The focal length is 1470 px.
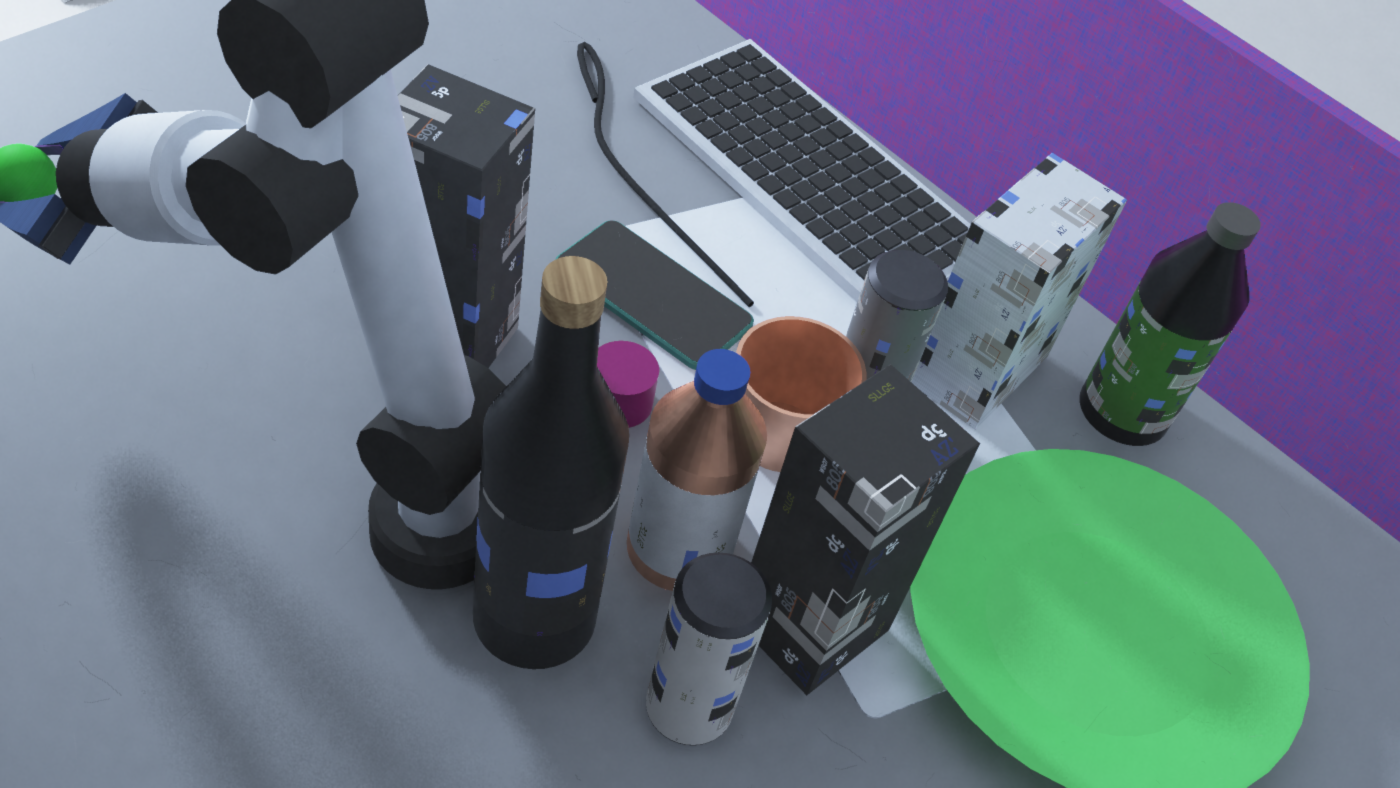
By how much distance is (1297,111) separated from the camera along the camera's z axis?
120.2 centimetres

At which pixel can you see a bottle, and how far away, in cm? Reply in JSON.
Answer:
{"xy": [696, 470], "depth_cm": 83.5}

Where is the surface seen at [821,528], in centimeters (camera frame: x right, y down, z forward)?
(6.6, 7.3, 79.7)

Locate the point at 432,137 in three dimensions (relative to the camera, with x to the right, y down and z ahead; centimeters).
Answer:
(-15.7, -15.1, 86.4)

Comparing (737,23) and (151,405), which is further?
(737,23)

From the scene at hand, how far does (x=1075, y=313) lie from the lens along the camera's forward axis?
1.145 meters

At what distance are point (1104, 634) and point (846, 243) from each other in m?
0.356

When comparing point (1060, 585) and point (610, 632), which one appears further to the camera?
point (1060, 585)

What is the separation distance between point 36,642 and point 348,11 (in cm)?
43.5

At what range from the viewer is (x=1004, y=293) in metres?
0.961

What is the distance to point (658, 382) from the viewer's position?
103.8cm

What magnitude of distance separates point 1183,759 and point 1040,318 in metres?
0.297

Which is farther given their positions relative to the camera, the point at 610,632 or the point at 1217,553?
the point at 1217,553

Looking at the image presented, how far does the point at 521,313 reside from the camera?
1.060 meters

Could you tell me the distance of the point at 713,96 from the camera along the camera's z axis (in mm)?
1219

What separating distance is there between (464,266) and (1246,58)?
2.279 ft

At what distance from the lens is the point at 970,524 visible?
3.213 feet

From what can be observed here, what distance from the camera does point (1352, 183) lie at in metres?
1.197
